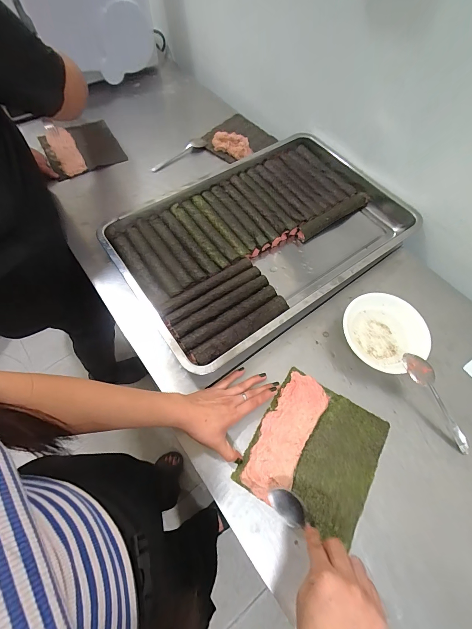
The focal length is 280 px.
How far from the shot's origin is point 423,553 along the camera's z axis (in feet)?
1.274

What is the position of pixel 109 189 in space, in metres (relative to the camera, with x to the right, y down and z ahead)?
(-0.307, -0.304, 0.693)

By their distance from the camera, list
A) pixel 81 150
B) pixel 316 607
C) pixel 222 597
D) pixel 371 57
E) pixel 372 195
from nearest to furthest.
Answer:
pixel 316 607 → pixel 372 195 → pixel 81 150 → pixel 222 597 → pixel 371 57

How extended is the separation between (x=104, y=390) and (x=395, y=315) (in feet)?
1.640

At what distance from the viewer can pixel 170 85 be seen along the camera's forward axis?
84.4cm

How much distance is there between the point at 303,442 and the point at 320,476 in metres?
0.053

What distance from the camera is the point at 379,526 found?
0.403 metres

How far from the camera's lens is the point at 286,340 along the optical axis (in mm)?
519

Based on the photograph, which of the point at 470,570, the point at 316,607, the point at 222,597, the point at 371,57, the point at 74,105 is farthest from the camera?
the point at 371,57

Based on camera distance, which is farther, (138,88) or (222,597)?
(222,597)

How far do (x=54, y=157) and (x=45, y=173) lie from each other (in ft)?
0.253

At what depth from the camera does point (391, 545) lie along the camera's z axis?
1.289ft

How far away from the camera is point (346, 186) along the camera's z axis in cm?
66.4

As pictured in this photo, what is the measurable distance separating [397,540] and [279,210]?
1.989ft

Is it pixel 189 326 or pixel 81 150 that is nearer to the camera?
pixel 189 326

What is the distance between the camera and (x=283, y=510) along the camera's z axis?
365mm

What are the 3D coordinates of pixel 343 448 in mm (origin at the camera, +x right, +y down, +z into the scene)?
(167, 208, 442)

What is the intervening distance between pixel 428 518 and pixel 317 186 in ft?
2.120

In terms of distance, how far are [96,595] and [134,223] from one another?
56.7 centimetres

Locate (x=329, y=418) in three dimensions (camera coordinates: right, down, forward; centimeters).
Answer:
(15.1, 16.9, 46.1)

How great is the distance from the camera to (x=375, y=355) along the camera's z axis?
504 millimetres

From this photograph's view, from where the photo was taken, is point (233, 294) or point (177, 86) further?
point (177, 86)

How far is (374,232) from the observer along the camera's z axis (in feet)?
2.090
